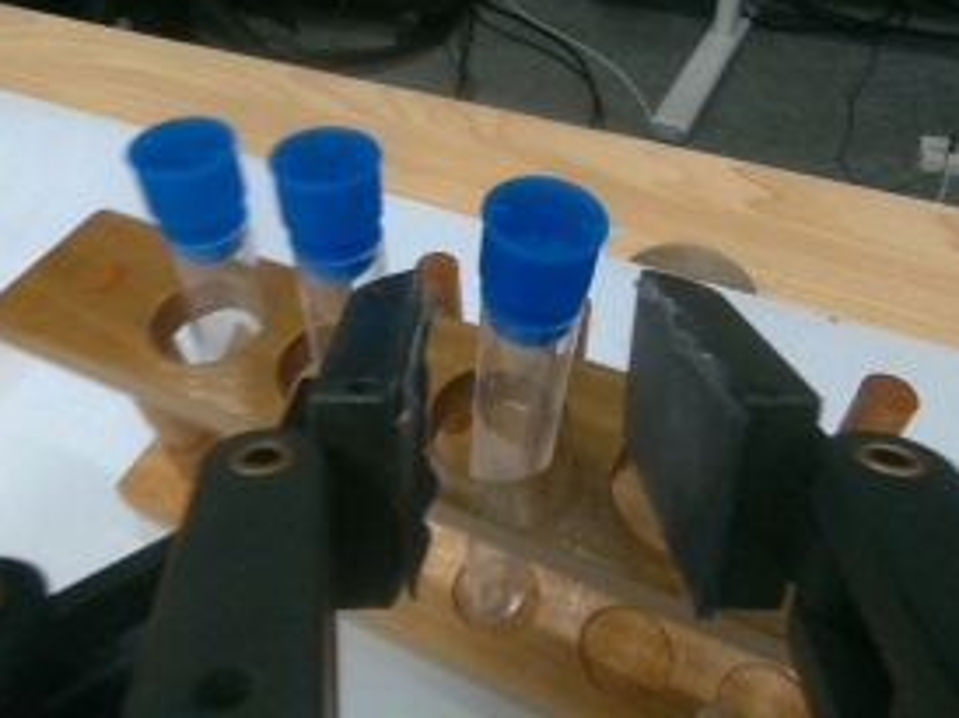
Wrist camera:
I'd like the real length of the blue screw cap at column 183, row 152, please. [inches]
In the real world, the longest dimension of the blue screw cap at column 183, row 152 is about 0.8in.
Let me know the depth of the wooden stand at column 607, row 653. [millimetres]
From the viewpoint of this photo, the wooden stand at column 607, row 653 is 164mm away.
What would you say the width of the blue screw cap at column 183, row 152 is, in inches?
To fit around the blue screw cap at column 183, row 152, the fingers should spread 0.5in.
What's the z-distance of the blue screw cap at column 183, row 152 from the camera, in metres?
From where the picture was taken, the blue screw cap at column 183, row 152 is about 0.115m away.
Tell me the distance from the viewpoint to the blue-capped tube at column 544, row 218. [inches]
The blue-capped tube at column 544, row 218 sits 3.8in from the camera.
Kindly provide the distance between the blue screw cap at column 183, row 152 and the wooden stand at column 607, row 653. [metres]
The wooden stand at column 607, row 653 lies at a distance from the blue screw cap at column 183, row 152 of about 0.133m.
